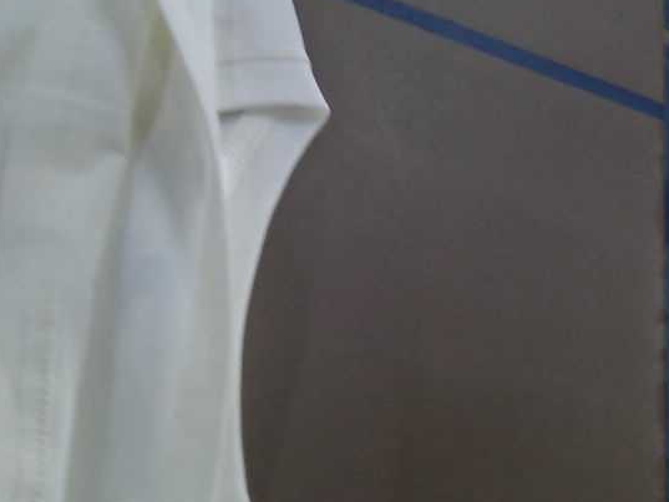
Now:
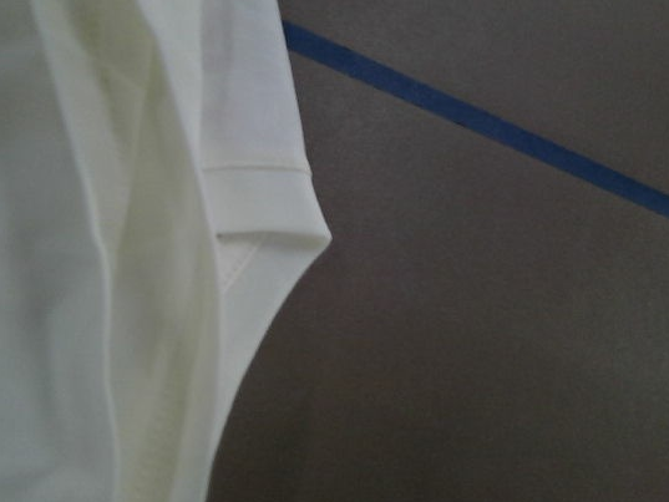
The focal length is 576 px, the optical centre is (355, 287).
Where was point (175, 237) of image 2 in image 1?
[209, 109]
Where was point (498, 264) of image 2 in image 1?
[468, 137]
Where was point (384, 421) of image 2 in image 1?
[380, 251]
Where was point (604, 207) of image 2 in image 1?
[559, 94]
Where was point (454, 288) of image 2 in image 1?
[431, 154]
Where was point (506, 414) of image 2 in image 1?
[481, 250]
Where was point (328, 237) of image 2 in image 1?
[327, 109]
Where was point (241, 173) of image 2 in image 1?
[255, 64]
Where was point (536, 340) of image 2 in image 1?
[503, 196]
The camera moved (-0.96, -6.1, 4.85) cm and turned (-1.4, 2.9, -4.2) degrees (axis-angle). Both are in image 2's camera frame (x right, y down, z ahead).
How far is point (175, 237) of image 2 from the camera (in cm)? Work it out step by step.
Match in image 1: (209, 109)
Lens distortion: small
Corrected for the turn = (209, 109) rotated by (1.4, -2.9, 4.2) degrees = (191, 79)
Parallax in y = 79 - 237 = -158 px
Pixels from centre = 79 - 287 = -208 px
Depth = (focal length * move down - pixels from centre * move ahead) / parallax = (576 * (-6.1) - (-208) * 4.85) / (-158) = (-3513.6 - (-1008.8)) / (-158) = -2504.8 / (-158) = 15.9 cm
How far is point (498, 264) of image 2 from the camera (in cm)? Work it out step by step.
Match in image 1: (468, 137)
Lens distortion: small
Corrected for the turn = (468, 137) rotated by (1.4, -2.9, 4.2) degrees = (450, 131)
Parallax in y = 131 - 264 = -133 px
Pixels from centre = 131 - 287 = -156 px
Depth = (focal length * move down - pixels from centre * move ahead) / parallax = (576 * (-6.1) - (-156) * 4.85) / (-133) = (-3513.6 - (-756.6)) / (-133) = -2757 / (-133) = 20.7 cm
